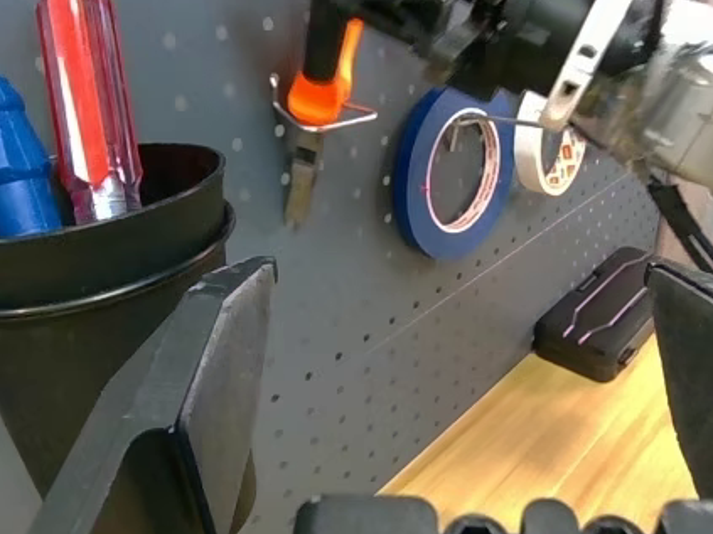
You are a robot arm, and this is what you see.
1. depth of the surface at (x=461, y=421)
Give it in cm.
53
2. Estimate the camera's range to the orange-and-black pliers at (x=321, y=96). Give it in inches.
11
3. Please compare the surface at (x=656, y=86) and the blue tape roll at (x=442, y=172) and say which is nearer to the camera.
surface at (x=656, y=86)
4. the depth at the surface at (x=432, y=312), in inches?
18
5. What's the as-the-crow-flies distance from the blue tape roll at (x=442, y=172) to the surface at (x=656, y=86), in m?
0.20
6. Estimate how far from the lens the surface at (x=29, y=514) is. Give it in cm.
29
